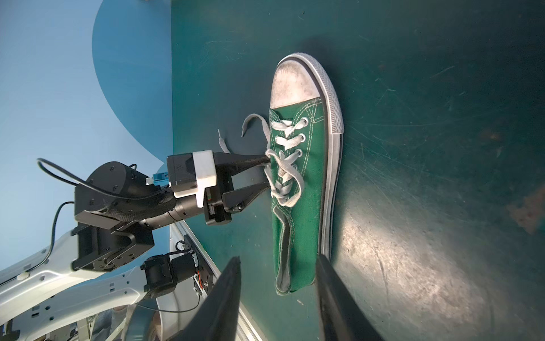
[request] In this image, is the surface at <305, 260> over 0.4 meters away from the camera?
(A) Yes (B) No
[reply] B
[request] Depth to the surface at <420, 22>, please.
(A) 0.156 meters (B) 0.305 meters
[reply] A
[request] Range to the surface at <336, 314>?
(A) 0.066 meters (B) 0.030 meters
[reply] A
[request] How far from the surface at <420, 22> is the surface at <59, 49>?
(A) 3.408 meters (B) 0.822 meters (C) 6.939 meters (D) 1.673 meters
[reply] B
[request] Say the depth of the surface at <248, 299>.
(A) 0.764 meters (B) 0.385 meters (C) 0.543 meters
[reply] B
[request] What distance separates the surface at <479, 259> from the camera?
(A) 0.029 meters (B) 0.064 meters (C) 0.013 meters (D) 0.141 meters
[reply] D
